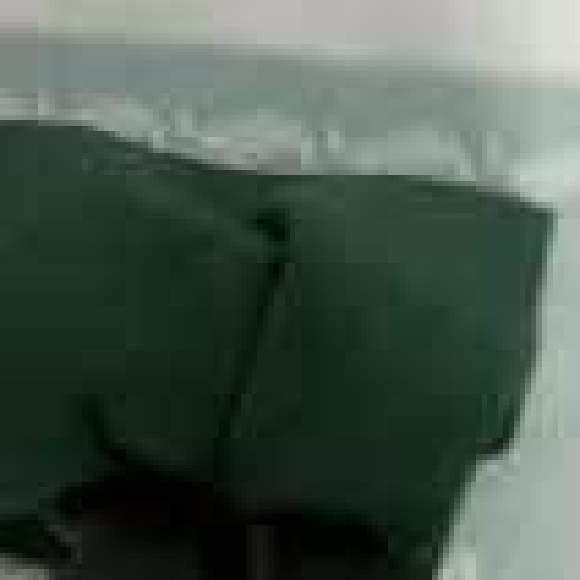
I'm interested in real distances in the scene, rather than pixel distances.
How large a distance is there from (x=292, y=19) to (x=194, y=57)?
25 millimetres

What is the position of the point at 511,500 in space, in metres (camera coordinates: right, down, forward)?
(0.053, 0.050, 0.306)

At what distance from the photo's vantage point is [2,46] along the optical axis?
0.992 feet

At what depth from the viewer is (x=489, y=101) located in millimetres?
284

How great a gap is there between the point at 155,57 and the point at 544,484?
0.450 feet

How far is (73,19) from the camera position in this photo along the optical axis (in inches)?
11.71

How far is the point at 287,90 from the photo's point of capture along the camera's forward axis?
0.292m

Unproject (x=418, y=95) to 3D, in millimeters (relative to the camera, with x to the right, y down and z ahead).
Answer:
(29, -44, 286)

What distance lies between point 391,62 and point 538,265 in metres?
0.057

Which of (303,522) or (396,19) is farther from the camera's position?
(396,19)

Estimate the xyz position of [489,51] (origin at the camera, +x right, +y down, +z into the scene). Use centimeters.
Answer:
(4.5, -5.3, 28.1)

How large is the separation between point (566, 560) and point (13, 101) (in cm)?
17.5

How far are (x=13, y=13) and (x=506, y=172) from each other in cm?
12.4

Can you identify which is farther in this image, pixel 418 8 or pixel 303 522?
pixel 418 8

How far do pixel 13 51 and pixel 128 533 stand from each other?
6.89 inches

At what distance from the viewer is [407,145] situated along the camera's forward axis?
0.290 m

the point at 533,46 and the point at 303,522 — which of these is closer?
the point at 303,522

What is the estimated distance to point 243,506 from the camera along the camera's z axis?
177mm

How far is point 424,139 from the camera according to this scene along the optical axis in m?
0.289

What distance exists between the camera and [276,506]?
6.74 inches

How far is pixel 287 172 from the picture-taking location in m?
0.296
